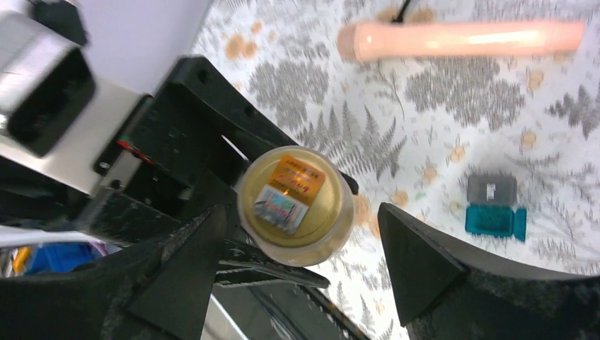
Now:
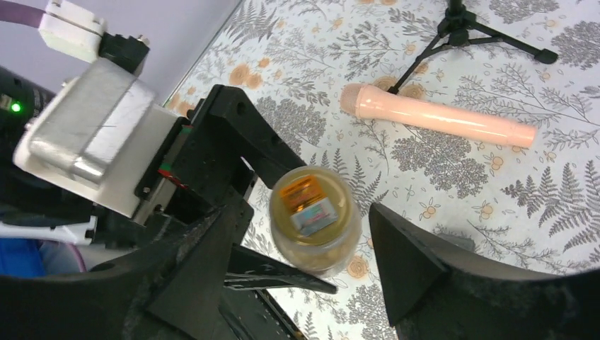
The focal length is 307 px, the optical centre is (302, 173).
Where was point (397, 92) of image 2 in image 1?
[402, 21]
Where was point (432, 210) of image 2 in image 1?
[461, 151]
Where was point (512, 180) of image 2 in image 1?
[558, 96]
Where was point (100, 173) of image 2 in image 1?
moved
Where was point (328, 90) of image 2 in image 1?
[326, 39]
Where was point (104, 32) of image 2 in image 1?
moved
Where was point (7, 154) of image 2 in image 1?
out of view
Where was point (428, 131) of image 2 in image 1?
[444, 58]
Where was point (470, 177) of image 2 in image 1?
[503, 102]
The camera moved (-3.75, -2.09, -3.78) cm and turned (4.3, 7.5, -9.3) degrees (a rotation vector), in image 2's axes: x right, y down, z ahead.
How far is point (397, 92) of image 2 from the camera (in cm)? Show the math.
Same point in image 1: (402, 21)
Lens distortion: small
With the camera's turn undone = (402, 21) rotated by (-4.3, -7.5, 9.3) degrees = (377, 67)
Disparity in y = 67 - 92 = -25 px
Pixels from centre = 67 - 173 = -106 px
Depth = (focal length × move down - pixels from centre × move ahead) / disparity = (307 × (-2.09) - (-106) × (-3.78)) / (-25) = (-641.63 - 400.68) / (-25) = -1042.31 / (-25) = 41.7 cm
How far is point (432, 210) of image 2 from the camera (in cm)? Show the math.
Same point in image 1: (461, 151)
Lens distortion: small
With the camera's turn undone = (461, 151) rotated by (-4.3, -7.5, 9.3) degrees = (413, 196)
Disparity in x = 413 - 432 = -19 px
Pixels from centre = 413 - 302 = 111 px
Depth = (focal length × move right - pixels from centre × move ahead) / disparity = (307 × (-3.75) - 111 × (-3.78)) / (-19) = (-1151.25 - (-419.58)) / (-19) = -731.67 / (-19) = 38.5 cm
